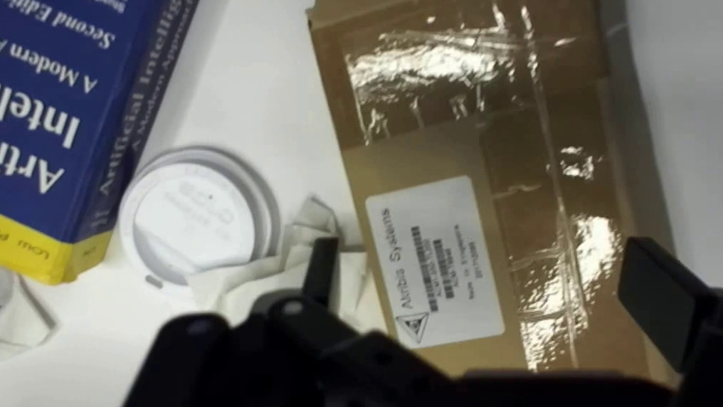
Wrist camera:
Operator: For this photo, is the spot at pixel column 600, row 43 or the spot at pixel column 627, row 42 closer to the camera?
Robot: The spot at pixel column 600, row 43.
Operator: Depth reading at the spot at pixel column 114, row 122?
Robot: Roughly 10.2 inches.
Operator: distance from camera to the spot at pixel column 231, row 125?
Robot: Roughly 11.6 inches.
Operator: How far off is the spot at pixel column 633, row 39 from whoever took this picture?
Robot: Roughly 10.6 inches.
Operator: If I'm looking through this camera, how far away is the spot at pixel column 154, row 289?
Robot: Roughly 11.7 inches.
